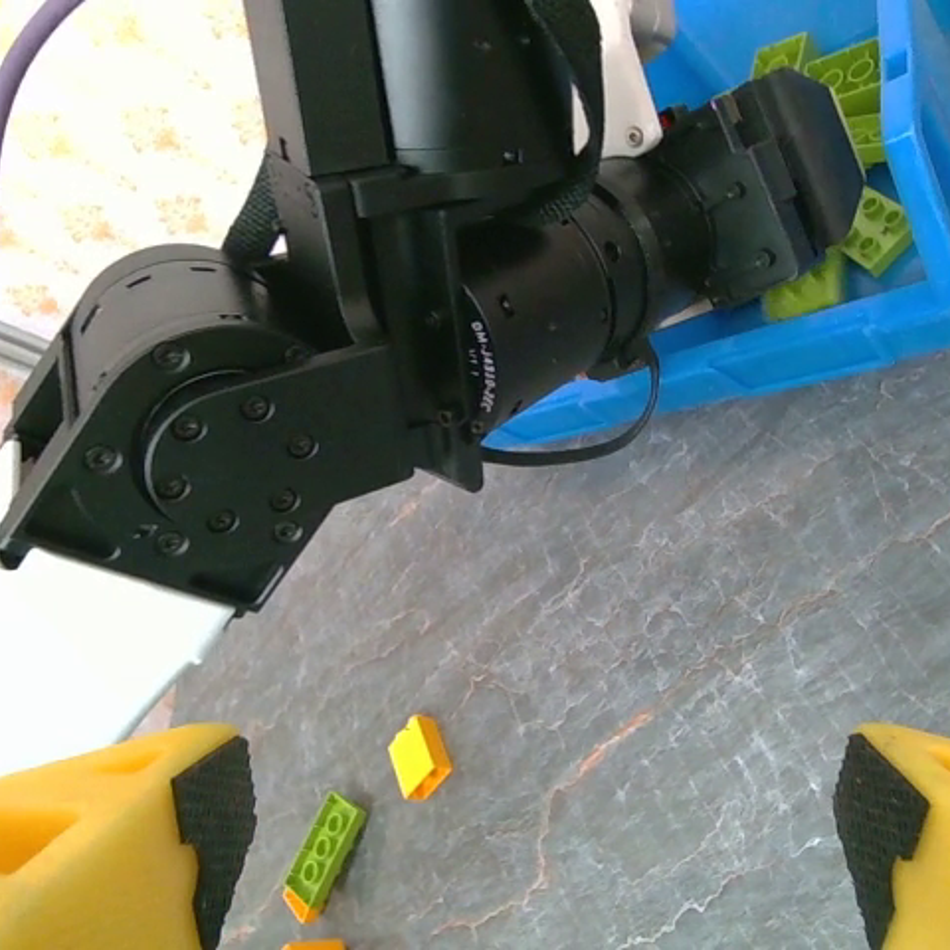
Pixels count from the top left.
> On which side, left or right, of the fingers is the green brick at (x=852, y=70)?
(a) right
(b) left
a
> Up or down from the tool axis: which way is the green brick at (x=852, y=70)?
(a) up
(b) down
a
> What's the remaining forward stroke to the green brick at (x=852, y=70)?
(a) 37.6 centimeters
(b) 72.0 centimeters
a
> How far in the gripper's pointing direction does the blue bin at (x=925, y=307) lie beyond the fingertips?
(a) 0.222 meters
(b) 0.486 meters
a
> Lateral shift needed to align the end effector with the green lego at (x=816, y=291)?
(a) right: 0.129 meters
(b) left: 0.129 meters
a
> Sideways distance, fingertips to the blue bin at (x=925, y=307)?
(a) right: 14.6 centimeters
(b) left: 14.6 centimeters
a
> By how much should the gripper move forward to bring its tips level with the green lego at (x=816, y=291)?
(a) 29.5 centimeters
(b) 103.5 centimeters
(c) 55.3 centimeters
a
